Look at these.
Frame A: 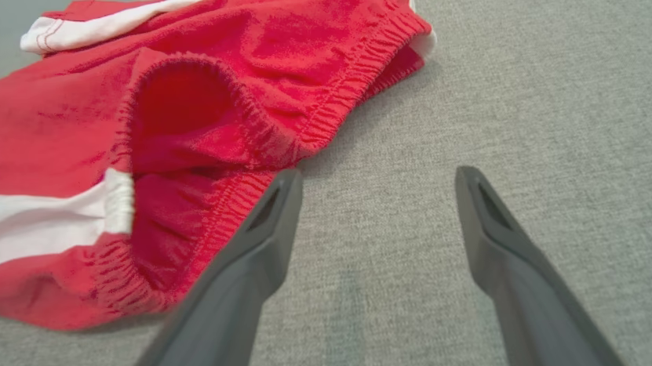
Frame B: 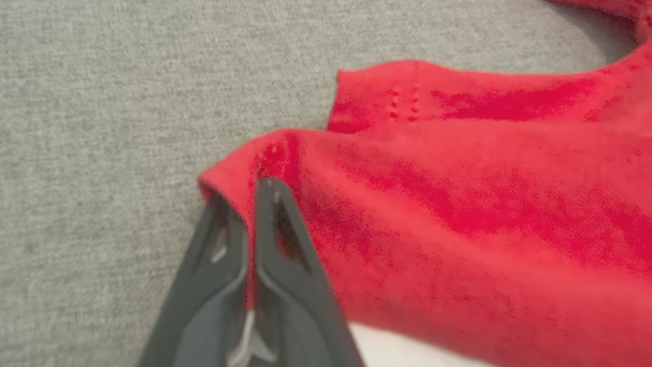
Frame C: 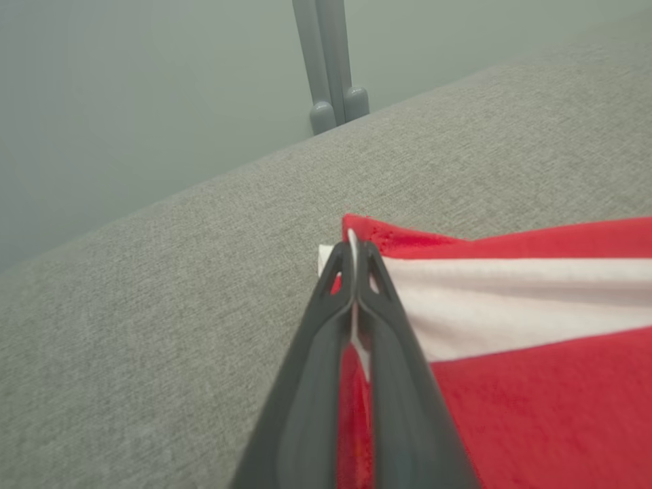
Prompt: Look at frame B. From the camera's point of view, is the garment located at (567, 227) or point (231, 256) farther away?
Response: The garment located at (567, 227)

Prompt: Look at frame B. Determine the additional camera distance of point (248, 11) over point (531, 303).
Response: 57 mm

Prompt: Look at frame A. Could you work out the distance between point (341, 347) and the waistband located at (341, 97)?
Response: 96 mm

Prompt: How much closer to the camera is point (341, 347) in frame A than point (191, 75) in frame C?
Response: 264 mm

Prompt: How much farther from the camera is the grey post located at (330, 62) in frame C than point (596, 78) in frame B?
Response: 318 mm

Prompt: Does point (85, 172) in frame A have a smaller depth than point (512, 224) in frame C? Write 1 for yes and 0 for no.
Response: 0

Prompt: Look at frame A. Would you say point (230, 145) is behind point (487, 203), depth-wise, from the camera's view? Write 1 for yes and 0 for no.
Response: 1

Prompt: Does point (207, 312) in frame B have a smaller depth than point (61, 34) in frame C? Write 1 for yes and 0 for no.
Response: 1

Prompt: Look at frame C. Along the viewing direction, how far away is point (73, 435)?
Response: 110 mm

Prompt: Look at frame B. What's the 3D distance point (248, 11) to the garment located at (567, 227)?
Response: 100 mm

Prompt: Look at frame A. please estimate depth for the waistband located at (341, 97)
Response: 164 mm

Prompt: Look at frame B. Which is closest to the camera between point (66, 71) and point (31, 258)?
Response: Point (31, 258)

